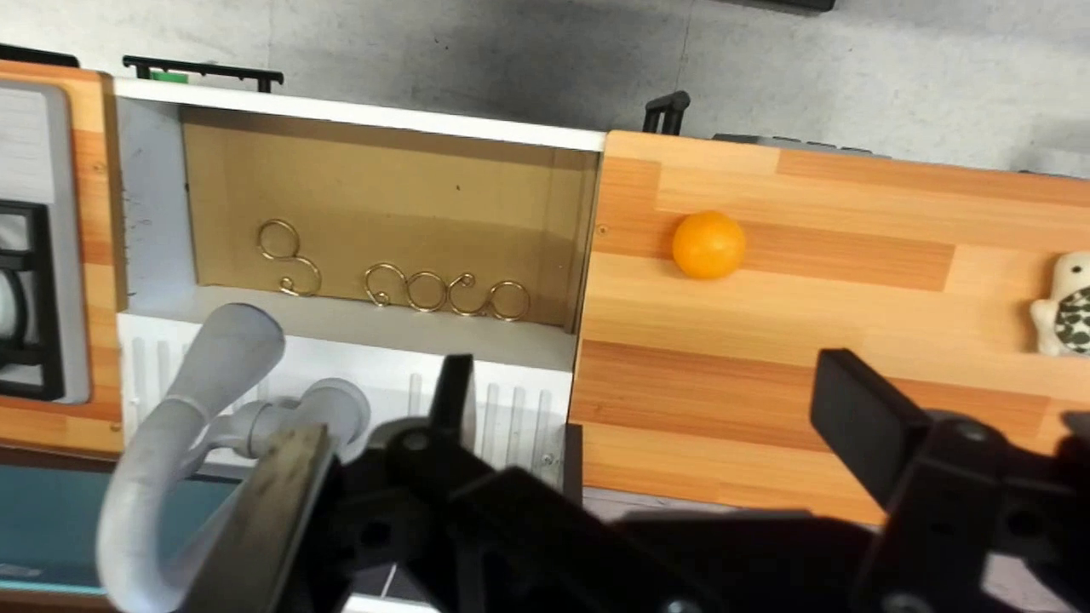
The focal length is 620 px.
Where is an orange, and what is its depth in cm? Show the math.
Location: (708, 246)
Edges: (669, 245), (746, 245)
Size in pixels = 746 - 669 = 77 px
True size ≈ 5.0 cm
Depth = focal length * true size / size in pixels = 620 * 5.0 / 77 = 40.3 cm
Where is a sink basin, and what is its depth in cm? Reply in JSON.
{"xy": [383, 186], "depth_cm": 50.5}
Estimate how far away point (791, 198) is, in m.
0.415
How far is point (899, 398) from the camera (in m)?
0.129
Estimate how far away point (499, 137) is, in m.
0.467
